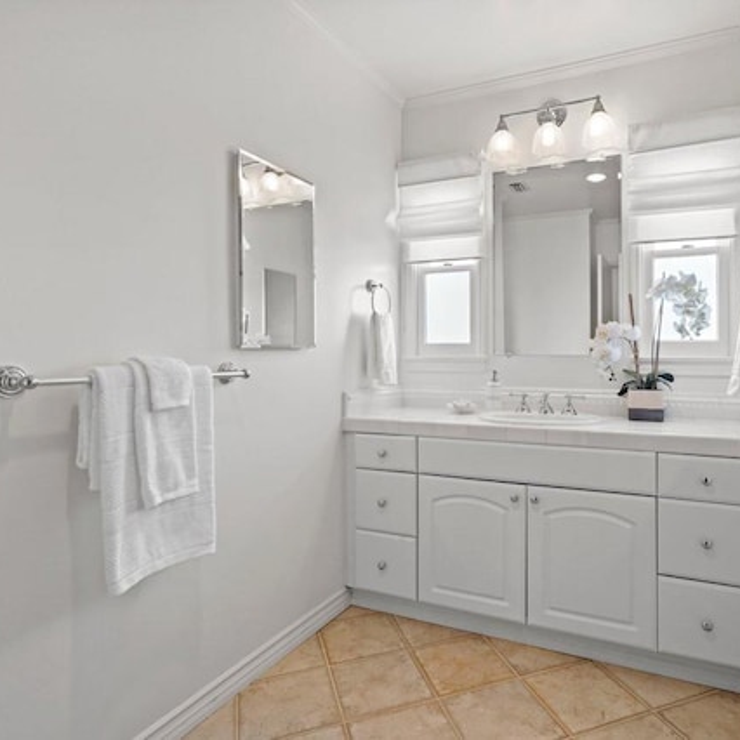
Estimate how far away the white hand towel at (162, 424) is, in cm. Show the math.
Endpoints: (159, 358), (172, 500)
Real size ≈ 37.9 cm
Size in the image = sqrt((172 - 159)^2 + (500 - 358)^2) = 143 px
Focal length ≈ 550 px
Depth = focal length * real size / size in the image = 550 * 37.9 / 143 = 145.8 cm
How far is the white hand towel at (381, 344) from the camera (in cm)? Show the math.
Endpoints: (383, 312), (383, 386)
Real size ≈ 35.5 cm
Size in the image = 386 - 312 = 74 px
Depth = focal length * real size / size in the image = 550 * 35.5 / 74 = 263.9 cm
